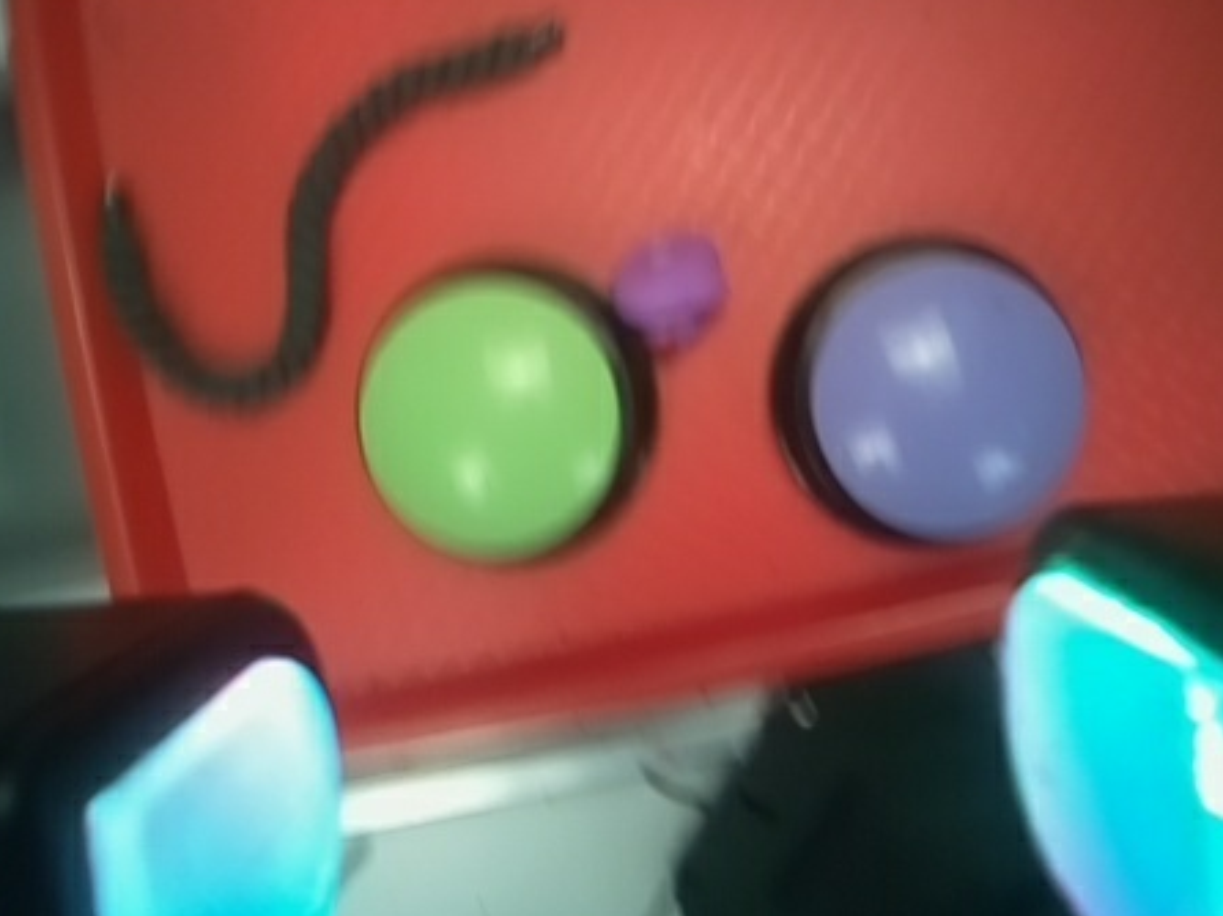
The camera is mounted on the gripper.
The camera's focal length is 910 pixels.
Looking at the lavender-blue domed button at (x=939, y=371), how wide is it?

The lavender-blue domed button at (x=939, y=371) is roughly 0.078 meters across.

Any idea how wide the green button at (x=486, y=404) is?

The estimated width of the green button at (x=486, y=404) is 0.070 meters.

What's the depth of the green button at (x=486, y=404) in this frame?

The depth at the green button at (x=486, y=404) is 0.237 meters.

